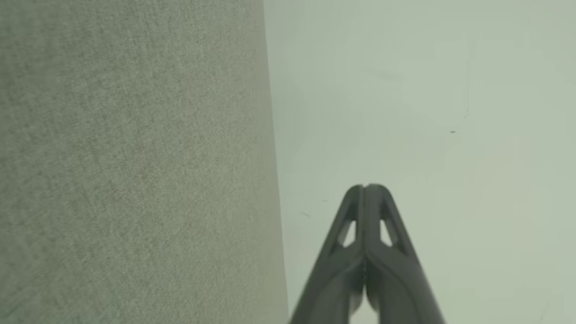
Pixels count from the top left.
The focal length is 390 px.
Tell me: the spot at pixel [249, 282] or the spot at pixel [491, 243], which is nearer the camera?
The spot at pixel [249, 282]
how far between the spot at pixel [491, 243] and the spot at pixel [136, 92]
A rough figure will do.
Around 63 cm
When you look at this picture and think about how far things are from the camera, which would you say is nearer, the spot at pixel [92, 71] or the spot at pixel [136, 92]?
The spot at pixel [92, 71]
Please tell me the depth of the spot at pixel [512, 300] as seen from the camera. A rough figure will do.
Around 63 cm
The spot at pixel [209, 222] further away than the spot at pixel [46, 90]?
Yes
What's the 3D distance the spot at pixel [512, 300] to the spot at pixel [92, 71]? A rough figure will do.
Around 73 cm
